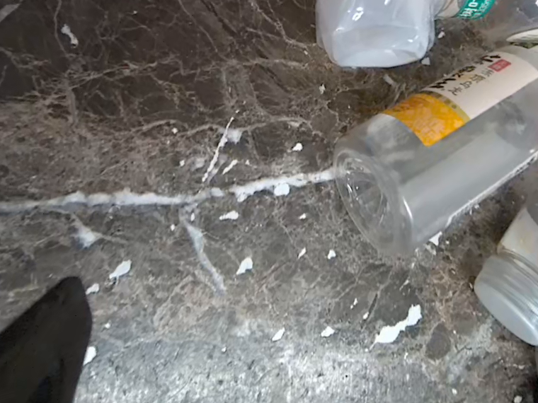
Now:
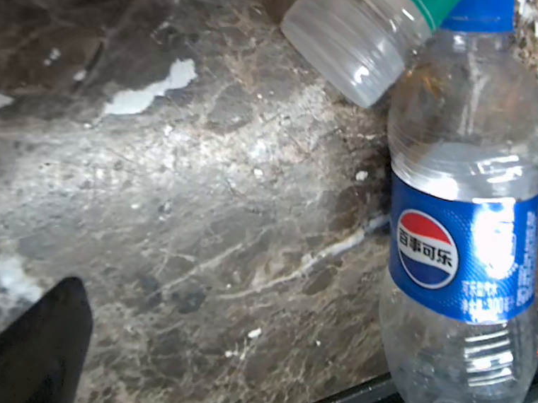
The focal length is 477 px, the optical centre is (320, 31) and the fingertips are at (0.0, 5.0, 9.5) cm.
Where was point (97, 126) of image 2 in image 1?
[371, 350]
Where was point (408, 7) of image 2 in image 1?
out of view
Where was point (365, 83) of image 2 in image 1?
out of view
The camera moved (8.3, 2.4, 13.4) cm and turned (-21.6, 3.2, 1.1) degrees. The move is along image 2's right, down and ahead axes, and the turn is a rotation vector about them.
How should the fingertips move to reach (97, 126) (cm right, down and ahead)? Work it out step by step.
In image 1: (371, 350)
Lens distortion: small
With the camera's turn undone = (371, 350) rotated by (21.6, -3.2, -1.1) degrees = (342, 133)
Shift in x = 342 - 97 = 245 px
Pixels from centre = 342 - 320 = 22 px
Depth = (focal length * move right - pixels from centre * move ahead) / shift = (477 * 8.3 - 22 * 13.4) / 245 = (3959.1 - 294.8) / 245 = 3664.3 / 245 = 15.0 cm
Right of the camera ~ -7.0 cm
Down from the camera ~ 2.8 cm
Offset = (right, down, depth) - fingertips = (-7.0, 2.8, 15.0) - (0.0, 5.0, 9.5) = (-7.0, -2.2, 5.5) cm
Would closing now pinch that exact spot? no
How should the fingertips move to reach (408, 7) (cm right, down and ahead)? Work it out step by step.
In image 1: out of view, so can't triangulate
Estimated depth ~ 14.1 cm
Right of the camera = (x - centre x) * depth / focal length = (408 - 320) * 14.1 / 477 = 2.6 cm
Down from the camera = (y - centre y) * depth / focal length = (7 - 31) * 14.1 / 477 = -0.7 cm
Offset = (right, down, depth) - fingertips = (2.6, -0.7, 14.1) - (0.0, 5.0, 9.5) = (2.6, -5.7, 4.6) cm
Would closing now pinch that exact spot? no
